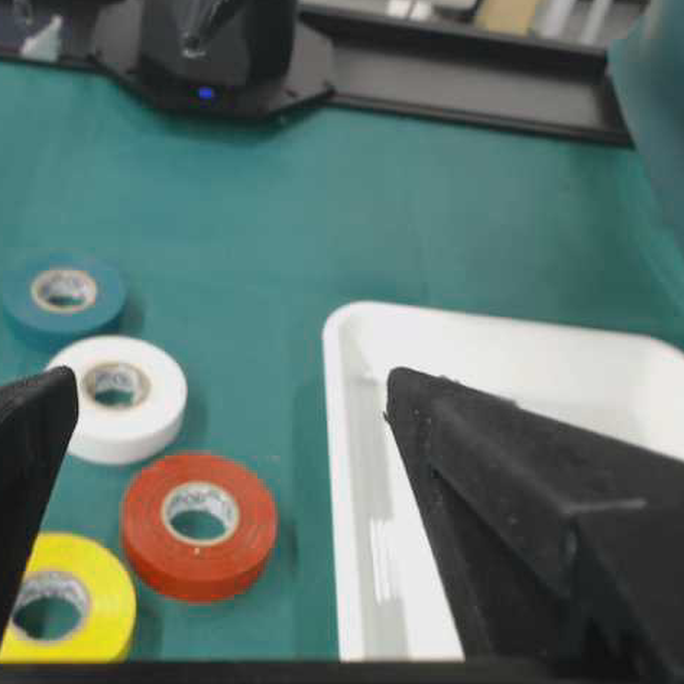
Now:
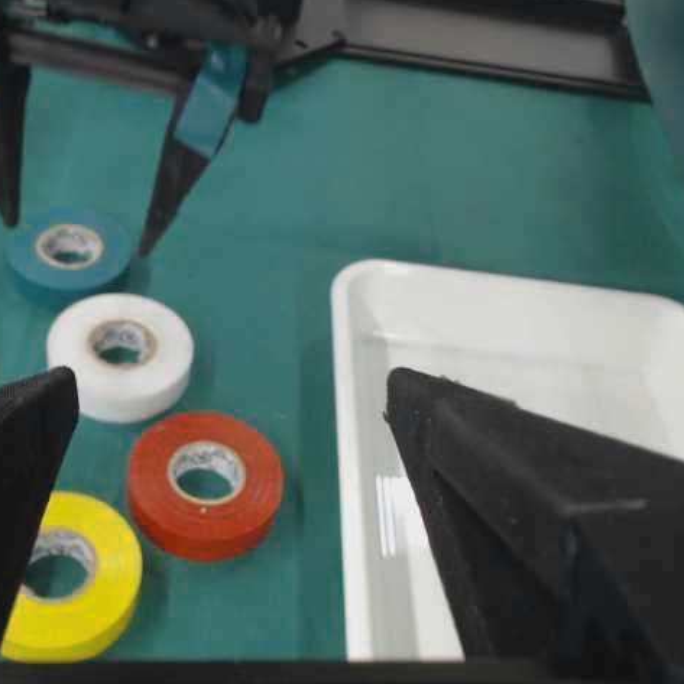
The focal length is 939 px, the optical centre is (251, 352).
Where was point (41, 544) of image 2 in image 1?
[34, 585]
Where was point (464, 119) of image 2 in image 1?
[453, 166]
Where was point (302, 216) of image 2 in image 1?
[294, 260]
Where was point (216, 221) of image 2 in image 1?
[209, 266]
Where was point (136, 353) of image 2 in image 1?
[130, 395]
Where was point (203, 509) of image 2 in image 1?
[196, 550]
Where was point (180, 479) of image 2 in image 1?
[173, 520]
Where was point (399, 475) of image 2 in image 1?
[393, 515]
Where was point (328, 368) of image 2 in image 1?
[321, 409]
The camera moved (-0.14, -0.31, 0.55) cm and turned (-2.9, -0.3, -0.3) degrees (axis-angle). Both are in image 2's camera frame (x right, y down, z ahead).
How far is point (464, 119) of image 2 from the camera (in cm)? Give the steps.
In image 1: (453, 166)
Lens distortion: small
Without the rotation = (453, 166) rotated by (2.9, 0.3, 0.3) degrees = (462, 117)
Parallax in x = 462 - 464 = -2 px, too small to triangulate
Depth ≈ 71.0 cm
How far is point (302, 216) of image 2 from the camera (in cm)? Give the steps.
In image 1: (294, 260)
Lens distortion: small
Without the rotation = (294, 260) rotated by (2.9, 0.3, 0.3) degrees = (300, 212)
Parallax in y = 212 - 216 = -4 px, too small to triangulate
Depth ≈ 59.8 cm
